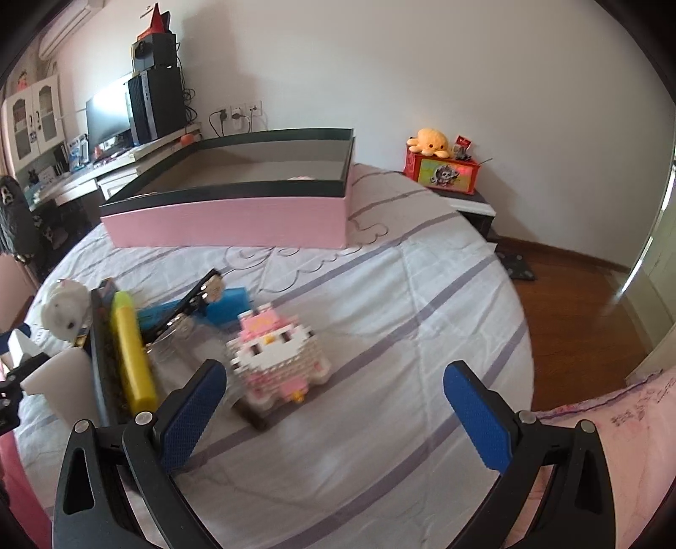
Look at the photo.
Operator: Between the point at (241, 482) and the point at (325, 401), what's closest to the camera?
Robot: Between the point at (241, 482) and the point at (325, 401), the one more in the foreground is the point at (241, 482).
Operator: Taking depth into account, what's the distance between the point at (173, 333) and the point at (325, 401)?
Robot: distance from the point at (173, 333) to the point at (325, 401) is roughly 3.7 in
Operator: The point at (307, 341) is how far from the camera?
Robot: The point at (307, 341) has a depth from the camera of 4.9 in.
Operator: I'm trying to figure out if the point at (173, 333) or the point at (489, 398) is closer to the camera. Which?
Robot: Checking the point at (173, 333) against the point at (489, 398), the one with less depth is the point at (489, 398).
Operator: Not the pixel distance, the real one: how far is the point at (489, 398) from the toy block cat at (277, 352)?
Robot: Between the point at (489, 398) and the toy block cat at (277, 352), the distance is 3.6 in.
